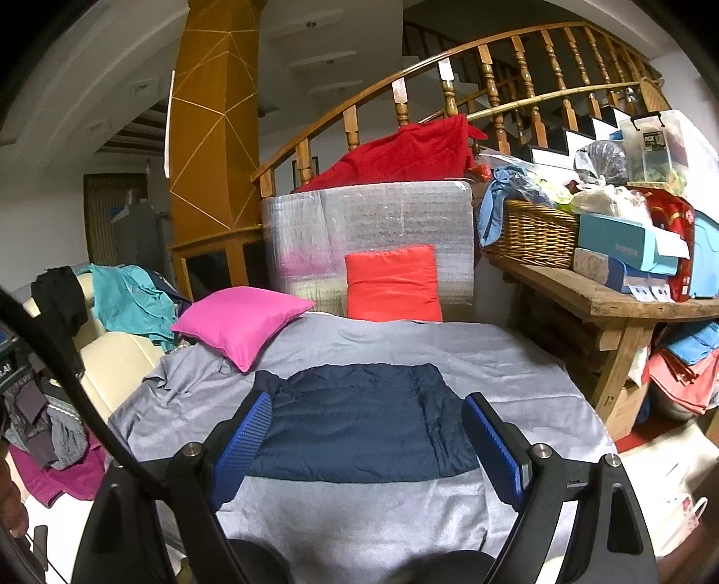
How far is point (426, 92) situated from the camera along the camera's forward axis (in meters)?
3.140

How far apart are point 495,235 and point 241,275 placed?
1.050 metres

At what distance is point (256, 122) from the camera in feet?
3.909

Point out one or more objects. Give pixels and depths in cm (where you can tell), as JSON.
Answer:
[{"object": "clear plastic tub", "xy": [665, 144]}, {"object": "grey sheet", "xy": [517, 360], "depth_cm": 71.5}, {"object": "folded navy quilted jacket", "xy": [360, 418], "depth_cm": 47.9}, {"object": "blue cloth", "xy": [494, 202], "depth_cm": 77.7}, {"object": "wooden table", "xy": [598, 301], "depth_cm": 44.5}]

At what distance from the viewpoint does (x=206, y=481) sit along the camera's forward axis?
2.49 inches

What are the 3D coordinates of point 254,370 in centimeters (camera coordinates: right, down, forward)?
(-35.1, 17.2, 83.2)

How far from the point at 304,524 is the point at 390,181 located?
4.106 feet

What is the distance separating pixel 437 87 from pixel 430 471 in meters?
4.643

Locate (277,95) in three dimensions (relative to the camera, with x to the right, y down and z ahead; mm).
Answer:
(-1209, -3113, 2807)

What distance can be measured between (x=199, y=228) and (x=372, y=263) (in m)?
0.837

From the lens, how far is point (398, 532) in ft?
1.054

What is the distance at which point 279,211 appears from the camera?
4.013 feet

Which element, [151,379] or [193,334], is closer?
[151,379]

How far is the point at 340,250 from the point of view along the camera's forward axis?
128.2 cm

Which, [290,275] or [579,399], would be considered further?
[290,275]

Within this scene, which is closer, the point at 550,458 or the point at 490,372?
the point at 550,458

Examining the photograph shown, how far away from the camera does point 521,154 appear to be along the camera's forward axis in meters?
1.081

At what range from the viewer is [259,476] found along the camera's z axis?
0.418 metres
